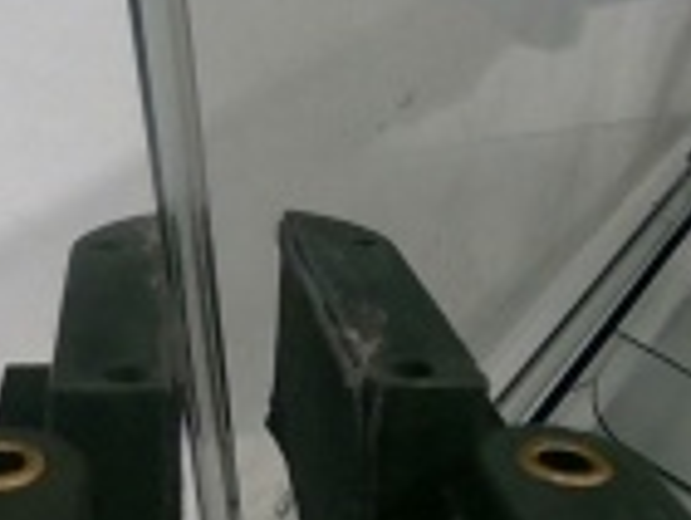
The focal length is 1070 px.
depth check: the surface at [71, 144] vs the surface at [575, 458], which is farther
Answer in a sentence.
Of the surface at [71, 144] and the surface at [575, 458], the more distant from the viewpoint is the surface at [71, 144].

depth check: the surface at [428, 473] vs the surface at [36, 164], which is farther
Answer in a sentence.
Of the surface at [428, 473] and the surface at [36, 164], the more distant from the viewpoint is the surface at [36, 164].

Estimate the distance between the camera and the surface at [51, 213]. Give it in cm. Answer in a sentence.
From the viewpoint of this photo, the surface at [51, 213] is 24.1 cm away.

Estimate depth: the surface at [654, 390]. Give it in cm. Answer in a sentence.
Along the camera's viewing axis, the surface at [654, 390] is 24.4 cm out.

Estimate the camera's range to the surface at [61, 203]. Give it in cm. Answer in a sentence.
Measured from the camera, the surface at [61, 203] is 24.3 cm away.

